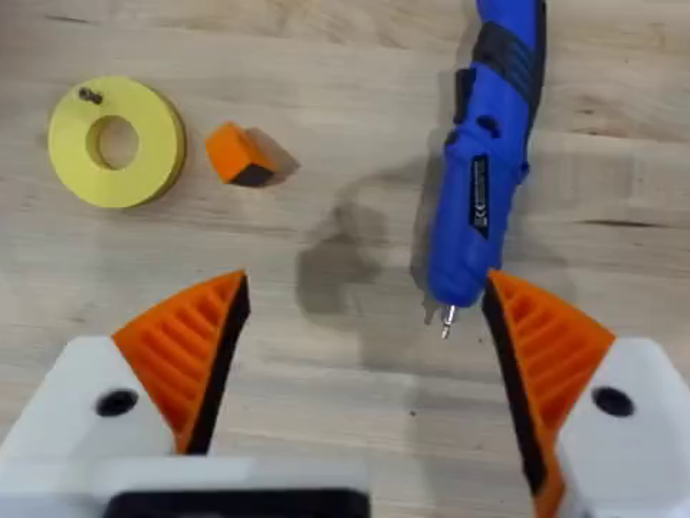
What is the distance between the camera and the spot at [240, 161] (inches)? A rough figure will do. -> Around 11 inches.
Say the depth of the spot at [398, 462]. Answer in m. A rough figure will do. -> The camera is 0.39 meters from the spot at [398, 462].
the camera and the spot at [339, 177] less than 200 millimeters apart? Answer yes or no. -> No.
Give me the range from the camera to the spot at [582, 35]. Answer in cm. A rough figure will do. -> I'd estimate 36 centimeters.
